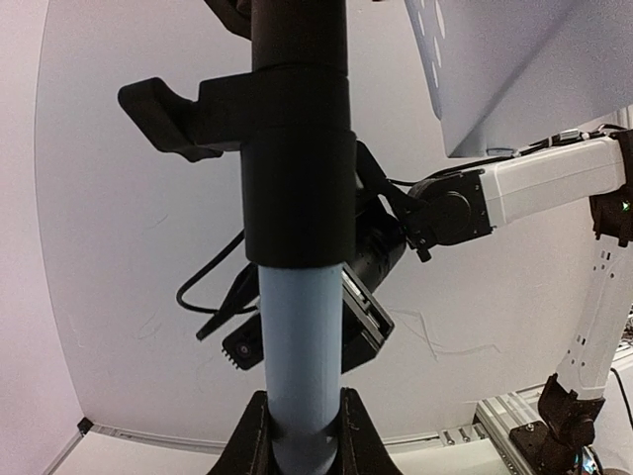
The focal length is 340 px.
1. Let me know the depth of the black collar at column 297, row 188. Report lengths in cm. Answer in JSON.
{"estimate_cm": 6.3}
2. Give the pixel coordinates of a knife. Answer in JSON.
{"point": null}
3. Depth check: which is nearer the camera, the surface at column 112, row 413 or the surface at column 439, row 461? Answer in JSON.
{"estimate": "surface at column 439, row 461"}
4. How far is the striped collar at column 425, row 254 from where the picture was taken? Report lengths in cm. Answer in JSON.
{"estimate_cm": null}
